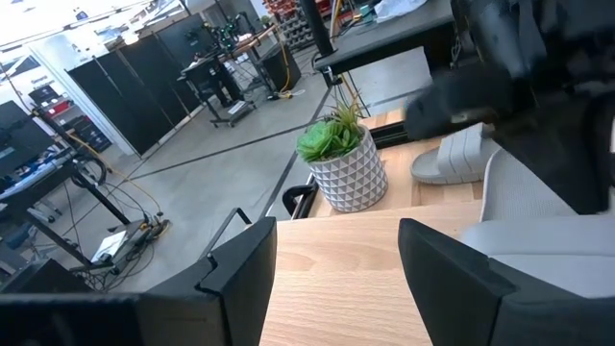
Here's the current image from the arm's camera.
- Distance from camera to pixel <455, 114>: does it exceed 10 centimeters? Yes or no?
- yes
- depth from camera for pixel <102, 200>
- 2.95 meters
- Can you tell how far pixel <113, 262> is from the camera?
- 2.66 meters
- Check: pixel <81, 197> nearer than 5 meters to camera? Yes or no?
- yes
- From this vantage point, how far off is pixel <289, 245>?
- 0.46 meters
